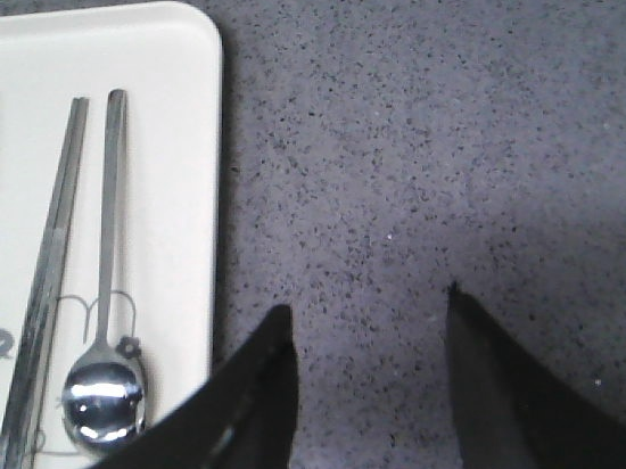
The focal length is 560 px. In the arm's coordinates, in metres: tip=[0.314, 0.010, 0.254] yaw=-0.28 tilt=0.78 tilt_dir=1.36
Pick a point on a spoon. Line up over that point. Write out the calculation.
Spoon: at (105, 381)
Going straight down, the gripper lands at: (399, 391)
Offset right in the picture ≈ -0.125 m
Offset up in the picture ≈ 0.007 m
Picture right, in the arm's axes = (cos(yaw), sin(yaw)) = (cos(-0.28), sin(-0.28)) = (0.961, -0.276)
Picture up, in the arm's axes = (-sin(yaw), cos(yaw)) = (0.276, 0.961)
Move = offset right × picture right + offset up × picture up = -0.125 × (0.961, -0.276) + 0.007 × (0.276, 0.961) = (-0.118, 0.041) m
Goal = tip + move = (0.314, 0.010) + (-0.118, 0.041) = (0.196, 0.051) m
Distance to move = √((-0.118)² + 0.041²) = 0.125 m
Lined up before the move (within 0.02 m)? 0.125 ≥ 0.02, so no
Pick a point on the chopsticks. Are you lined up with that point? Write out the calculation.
Chopsticks: at (51, 257)
Going straight down, the gripper lands at: (399, 391)
Offset right in the picture ≈ -0.165 m
Offset up in the picture ≈ 0.065 m
Picture right, in the arm's axes = (cos(yaw), sin(yaw)) = (cos(-0.28), sin(-0.28)) = (0.961, -0.276)
Picture up, in the arm's axes = (-sin(yaw), cos(yaw)) = (0.276, 0.961)
Move = offset right × picture right + offset up × picture up = -0.165 × (0.961, -0.276) + 0.065 × (0.276, 0.961) = (-0.141, 0.108) m
Goal = tip + move = (0.314, 0.010) + (-0.141, 0.108) = (0.173, 0.118) m
Distance to move = √((-0.141)² + 0.108²) = 0.178 m
Lined up (within 0.02 m)? 0.178 ≥ 0.02, so no
